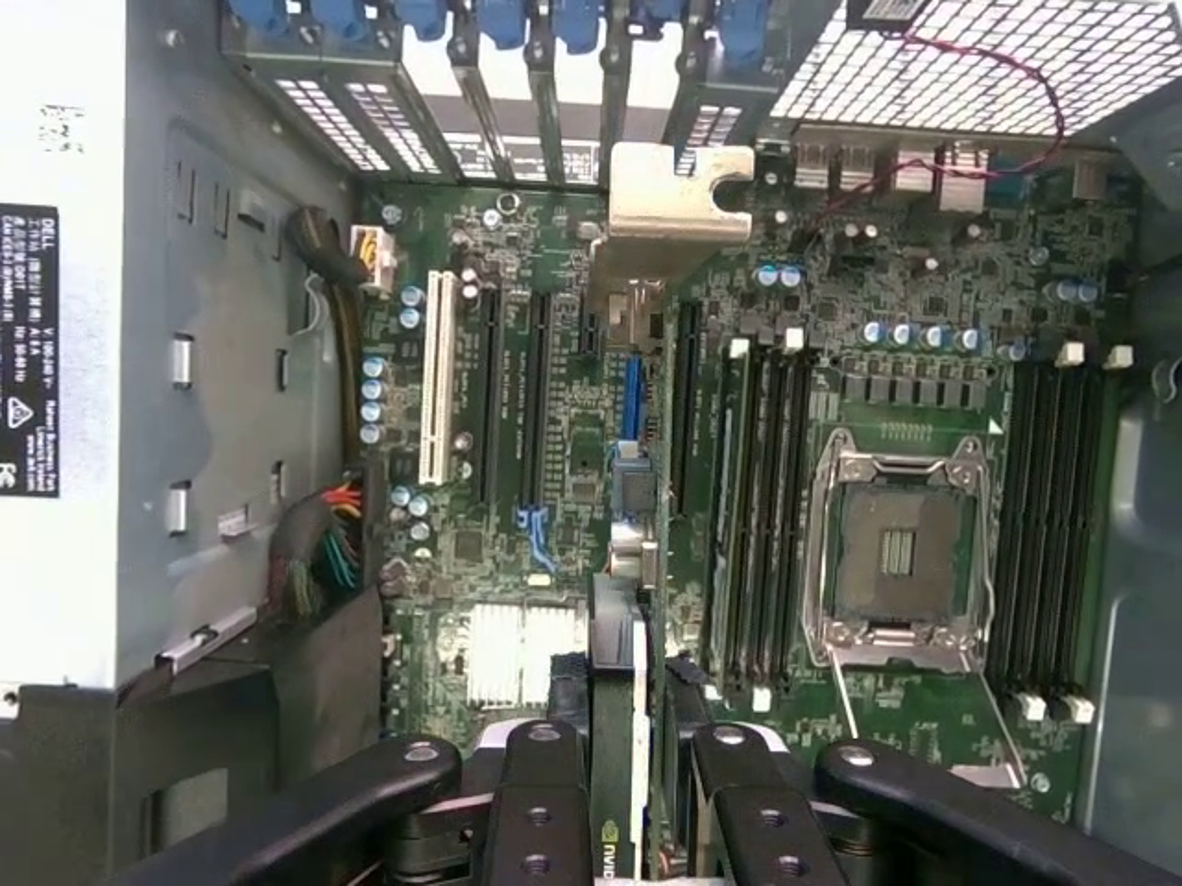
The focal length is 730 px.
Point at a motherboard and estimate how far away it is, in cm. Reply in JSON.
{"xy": [868, 401], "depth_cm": 30.3}
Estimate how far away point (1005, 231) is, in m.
0.30
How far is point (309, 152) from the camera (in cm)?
25.3
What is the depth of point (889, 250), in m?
0.30
